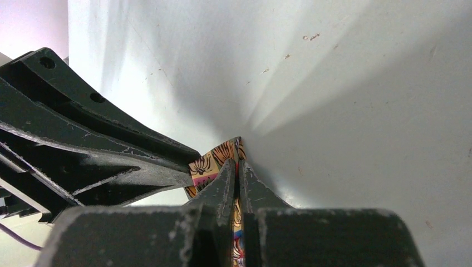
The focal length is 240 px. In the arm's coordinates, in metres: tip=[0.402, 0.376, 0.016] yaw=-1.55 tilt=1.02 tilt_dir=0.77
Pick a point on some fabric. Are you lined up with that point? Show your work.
Fabric: pixel (205, 167)
Where the gripper would land, going straight down: (247, 159)
Gap right in the picture ≈ -0.010 m
Gap up in the picture ≈ -0.002 m
Picture right, in the arm's axes = (cos(yaw), sin(yaw)) = (cos(-1.55), sin(-1.55)) = (0.021, -1.000)
Picture up, in the arm's axes = (-sin(yaw), cos(yaw)) = (1.000, 0.021)
Move = gap right * picture right + gap up * picture up = -0.010 * (0.021, -1.000) + (-0.002) * (1.000, 0.021) = (-0.002, 0.010) m
Goal = tip + move = (0.402, 0.376) + (-0.002, 0.010) = (0.400, 0.386) m
Distance to move = sqrt((-0.002)^2 + 0.010^2) = 0.010 m
Lined up (within 0.02 m)? 0.010 < 0.02, so yes
